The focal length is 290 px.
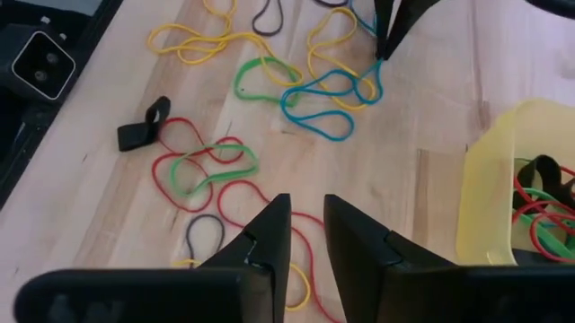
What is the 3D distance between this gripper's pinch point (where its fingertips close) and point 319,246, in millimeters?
124

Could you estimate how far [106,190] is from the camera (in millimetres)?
233

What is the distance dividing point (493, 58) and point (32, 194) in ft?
1.434

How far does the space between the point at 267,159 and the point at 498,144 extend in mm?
171

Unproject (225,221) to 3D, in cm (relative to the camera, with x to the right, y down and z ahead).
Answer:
(-4.7, 4.7, 22.8)

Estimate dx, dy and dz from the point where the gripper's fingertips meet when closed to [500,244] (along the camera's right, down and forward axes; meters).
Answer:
(0.115, 0.031, 0.060)

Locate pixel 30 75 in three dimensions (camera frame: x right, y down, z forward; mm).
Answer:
(-198, -66, 225)

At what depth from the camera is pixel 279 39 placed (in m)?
0.294

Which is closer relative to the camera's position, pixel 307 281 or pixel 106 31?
pixel 307 281

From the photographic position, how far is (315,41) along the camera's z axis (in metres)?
0.294

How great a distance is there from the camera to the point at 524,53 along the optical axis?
0.981 feet

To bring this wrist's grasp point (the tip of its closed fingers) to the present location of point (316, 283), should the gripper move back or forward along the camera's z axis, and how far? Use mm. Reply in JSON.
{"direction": "forward", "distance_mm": 104}

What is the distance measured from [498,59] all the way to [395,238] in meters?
0.315

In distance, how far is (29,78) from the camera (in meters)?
0.224

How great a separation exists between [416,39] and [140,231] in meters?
0.315

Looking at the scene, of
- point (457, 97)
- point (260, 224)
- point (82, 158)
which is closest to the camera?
point (260, 224)

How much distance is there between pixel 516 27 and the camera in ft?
1.023

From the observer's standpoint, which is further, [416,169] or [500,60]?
[500,60]

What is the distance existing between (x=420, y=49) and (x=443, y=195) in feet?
0.499

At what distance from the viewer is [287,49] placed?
290mm

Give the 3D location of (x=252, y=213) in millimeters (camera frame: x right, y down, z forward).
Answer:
(-27, 41, 231)

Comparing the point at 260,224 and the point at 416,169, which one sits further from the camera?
the point at 416,169

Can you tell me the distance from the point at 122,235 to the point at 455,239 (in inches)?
10.11

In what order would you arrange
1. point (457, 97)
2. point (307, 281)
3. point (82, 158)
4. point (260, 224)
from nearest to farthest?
point (260, 224) < point (307, 281) < point (82, 158) < point (457, 97)

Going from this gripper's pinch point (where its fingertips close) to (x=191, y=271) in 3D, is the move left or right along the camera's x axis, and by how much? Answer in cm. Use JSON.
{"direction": "left", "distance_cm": 2.2}

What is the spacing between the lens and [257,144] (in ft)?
0.828

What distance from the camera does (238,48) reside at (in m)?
0.288
